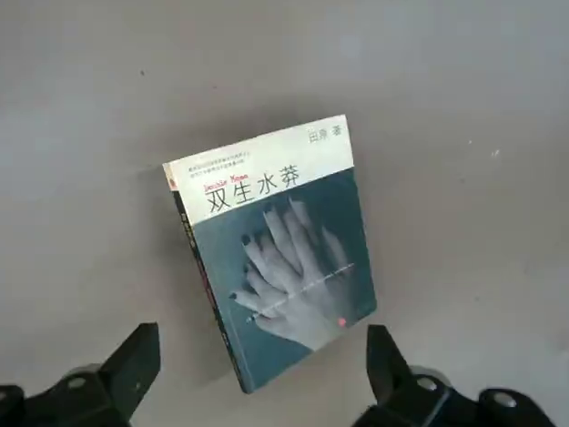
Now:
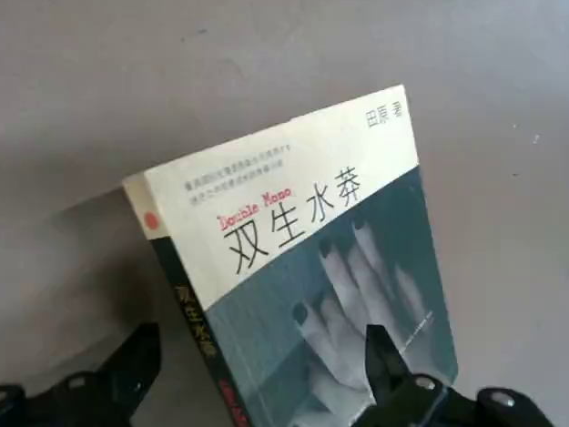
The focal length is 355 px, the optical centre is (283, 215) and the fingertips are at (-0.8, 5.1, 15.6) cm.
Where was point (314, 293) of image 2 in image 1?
[256, 231]
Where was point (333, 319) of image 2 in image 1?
[267, 247]
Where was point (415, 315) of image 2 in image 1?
[336, 260]
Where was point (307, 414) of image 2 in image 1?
[242, 290]
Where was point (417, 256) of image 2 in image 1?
[344, 223]
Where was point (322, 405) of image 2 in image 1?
[253, 289]
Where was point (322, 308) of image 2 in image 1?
[261, 240]
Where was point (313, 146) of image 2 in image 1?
[266, 152]
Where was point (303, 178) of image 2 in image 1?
[257, 170]
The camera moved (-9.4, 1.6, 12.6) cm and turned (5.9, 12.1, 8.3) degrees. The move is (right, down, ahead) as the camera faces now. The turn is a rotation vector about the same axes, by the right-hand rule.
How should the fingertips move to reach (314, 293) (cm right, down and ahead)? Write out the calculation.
In image 1: (256, 231)
Lens distortion: small
Corrected for the turn = (256, 231) rotated by (-5.9, -12.1, -8.3) degrees = (183, 279)
Shift in x = 183 - 314 = -131 px
Pixels from centre = 183 - 283 = -100 px
Depth = (focal length * move right - pixels from centre * move ahead) / shift = (355 * (-9.4) - (-100) * 12.6) / (-131) = (-3337 - (-1260)) / (-131) = -2077 / (-131) = 15.9 cm
Right of the camera = (x - centre x) * depth / focal length = (314 - 283) * 15.9 / 355 = 1.4 cm
Down from the camera = (y - centre y) * depth / focal length = (293 - 215) * 15.9 / 355 = 3.5 cm
From the fingertips = (right, down, depth) - fingertips = (1.4, 3.5, 15.9) - (-0.8, 5.1, 15.6) = (2.2, -1.6, 0.3) cm
Would the fingertips close on that exact spot? maybe
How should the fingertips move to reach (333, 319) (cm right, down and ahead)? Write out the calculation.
In image 1: (267, 247)
Lens distortion: small
Corrected for the turn = (267, 247) rotated by (-5.9, -12.1, -8.3) degrees = (197, 294)
Shift in x = 197 - 333 = -136 px
Pixels from centre = 197 - 283 = -86 px
Depth = (focal length * move right - pixels from centre * move ahead) / shift = (355 * (-9.4) - (-86) * 12.6) / (-136) = (-3337 - (-1083.6)) / (-136) = -2253.4 / (-136) = 16.6 cm
Right of the camera = (x - centre x) * depth / focal length = (333 - 283) * 16.6 / 355 = 2.3 cm
Down from the camera = (y - centre y) * depth / focal length = (319 - 215) * 16.6 / 355 = 4.9 cm
From the fingertips = (right, down, depth) - fingertips = (2.3, 4.9, 16.6) - (-0.8, 5.1, 15.6) = (3.1, -0.2, 1.0) cm
Would the fingertips close on that exact spot? maybe
